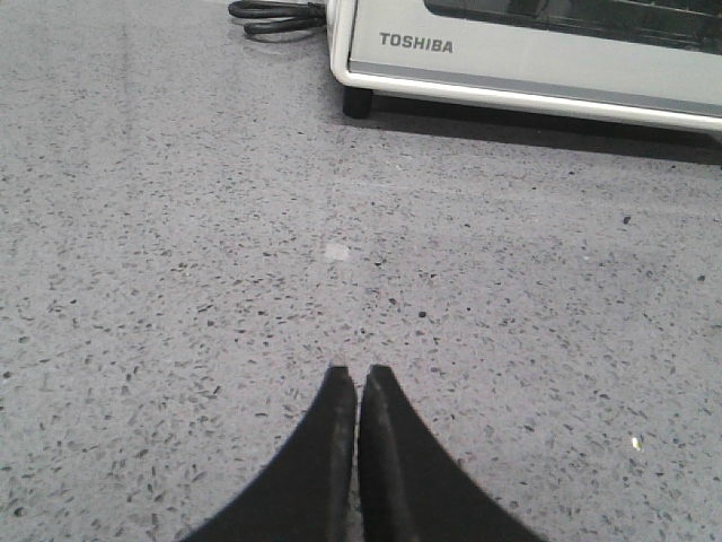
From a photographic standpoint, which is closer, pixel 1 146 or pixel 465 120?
pixel 1 146

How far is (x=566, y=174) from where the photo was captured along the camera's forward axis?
31.4cm

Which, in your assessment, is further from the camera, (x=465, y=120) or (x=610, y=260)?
(x=465, y=120)

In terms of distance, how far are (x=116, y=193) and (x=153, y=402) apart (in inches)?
4.65

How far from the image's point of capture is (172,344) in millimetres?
178

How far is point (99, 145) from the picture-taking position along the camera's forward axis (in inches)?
10.94

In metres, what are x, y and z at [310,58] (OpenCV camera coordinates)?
(-0.039, -0.147, 0.431)

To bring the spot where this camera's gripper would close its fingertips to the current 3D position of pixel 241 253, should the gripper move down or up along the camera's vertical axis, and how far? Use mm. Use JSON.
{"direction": "up", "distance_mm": 31}

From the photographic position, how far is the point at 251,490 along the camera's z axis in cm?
7.0

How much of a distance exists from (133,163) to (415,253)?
0.468ft

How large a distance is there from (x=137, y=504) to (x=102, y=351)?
5.4cm

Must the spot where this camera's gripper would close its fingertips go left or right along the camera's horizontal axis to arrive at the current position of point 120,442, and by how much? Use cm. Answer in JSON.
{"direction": "left", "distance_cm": 6.4}

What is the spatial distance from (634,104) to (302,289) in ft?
0.769

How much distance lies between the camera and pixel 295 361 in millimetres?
178

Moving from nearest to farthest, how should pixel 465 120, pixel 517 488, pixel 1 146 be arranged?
pixel 517 488 < pixel 1 146 < pixel 465 120

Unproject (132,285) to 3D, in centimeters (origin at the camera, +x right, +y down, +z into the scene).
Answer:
(-8.1, 1.3, 19.8)

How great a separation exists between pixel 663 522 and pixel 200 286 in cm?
16.0

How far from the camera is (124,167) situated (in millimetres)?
263

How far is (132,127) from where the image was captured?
29.8cm

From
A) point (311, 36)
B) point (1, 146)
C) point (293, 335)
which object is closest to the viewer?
point (293, 335)

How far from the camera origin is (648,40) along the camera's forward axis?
30.6 cm

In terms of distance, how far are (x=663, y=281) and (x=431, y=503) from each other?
208 mm

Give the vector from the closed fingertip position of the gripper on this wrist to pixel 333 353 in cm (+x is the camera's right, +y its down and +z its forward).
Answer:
(-0.9, 0.2, 6.7)

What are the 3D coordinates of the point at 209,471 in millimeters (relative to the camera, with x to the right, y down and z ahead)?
(-40, 58, 145)

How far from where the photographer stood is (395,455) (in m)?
0.079

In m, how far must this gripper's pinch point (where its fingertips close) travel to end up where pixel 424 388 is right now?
0.064

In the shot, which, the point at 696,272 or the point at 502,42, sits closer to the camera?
the point at 696,272
